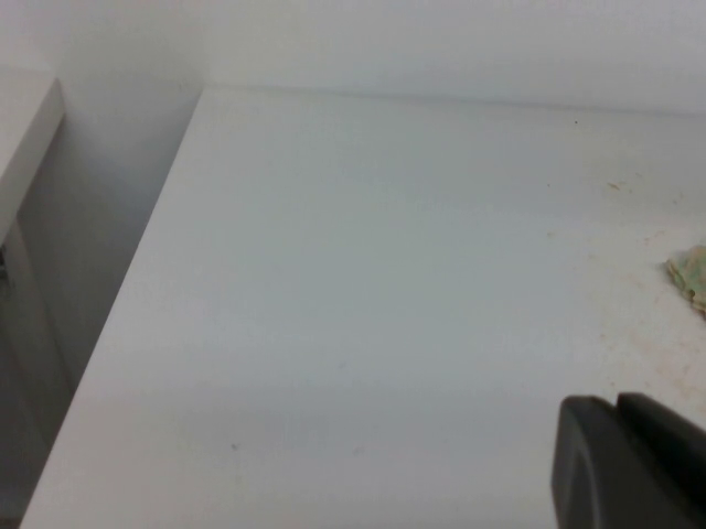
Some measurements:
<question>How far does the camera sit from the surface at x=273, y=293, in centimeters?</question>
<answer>The depth is 38.1 cm.</answer>
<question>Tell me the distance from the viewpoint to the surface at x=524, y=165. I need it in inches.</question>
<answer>I'd estimate 20.6 in.</answer>
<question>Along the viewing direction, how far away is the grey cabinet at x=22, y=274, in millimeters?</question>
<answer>646 mm.</answer>
